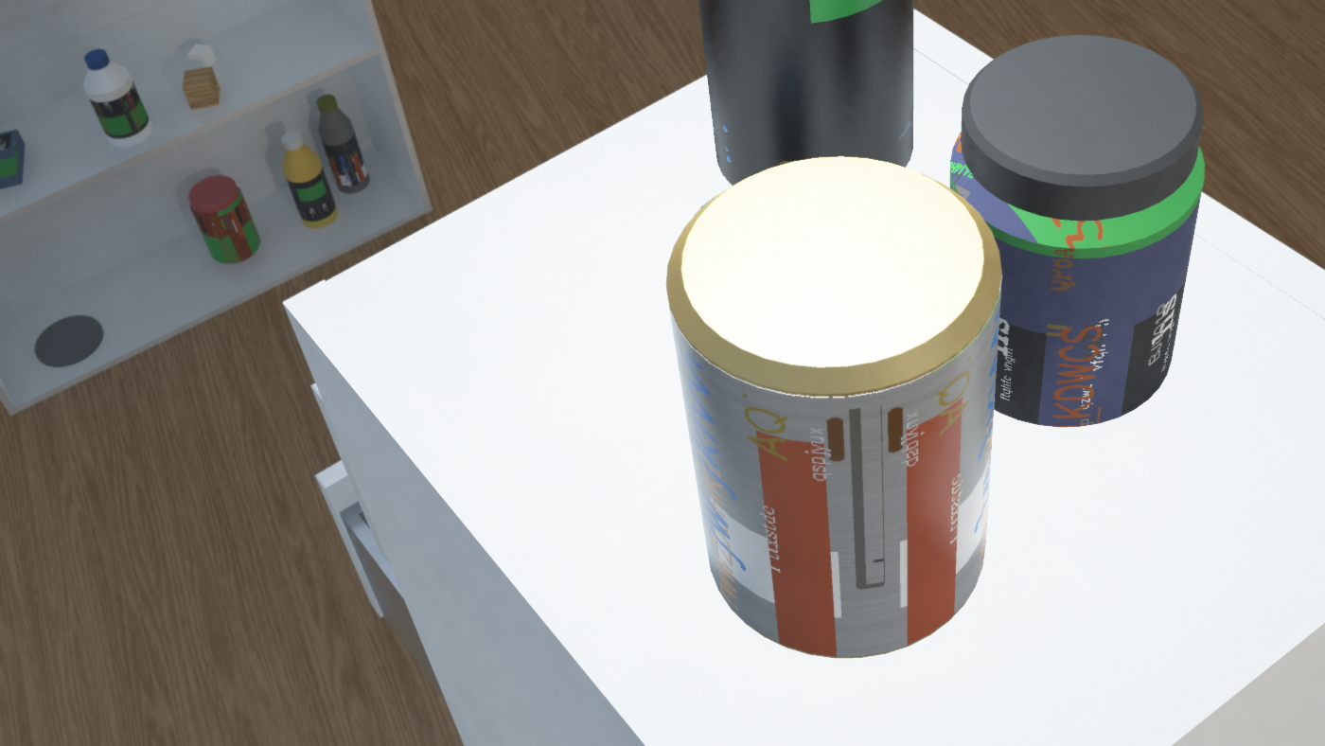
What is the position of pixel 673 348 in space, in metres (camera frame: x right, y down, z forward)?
(0.003, -0.007, 0.493)

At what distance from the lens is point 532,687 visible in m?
0.501

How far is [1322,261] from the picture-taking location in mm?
2279

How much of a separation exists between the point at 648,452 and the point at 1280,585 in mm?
174

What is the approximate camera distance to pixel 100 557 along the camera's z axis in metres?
2.171

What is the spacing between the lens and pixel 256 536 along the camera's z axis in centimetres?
216.5

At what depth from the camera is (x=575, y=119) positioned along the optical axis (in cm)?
268.2

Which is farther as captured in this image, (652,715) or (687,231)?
(652,715)

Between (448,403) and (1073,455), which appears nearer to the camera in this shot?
(1073,455)

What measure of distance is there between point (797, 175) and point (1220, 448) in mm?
156

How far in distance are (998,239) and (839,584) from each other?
0.097 metres

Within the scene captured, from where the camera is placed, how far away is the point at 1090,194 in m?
0.387

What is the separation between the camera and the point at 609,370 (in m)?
0.490

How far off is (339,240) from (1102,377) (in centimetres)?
219.8

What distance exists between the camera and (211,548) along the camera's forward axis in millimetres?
2159

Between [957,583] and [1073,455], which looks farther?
[1073,455]

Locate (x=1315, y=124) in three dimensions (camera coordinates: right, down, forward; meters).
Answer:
(0.999, -0.380, 2.471)
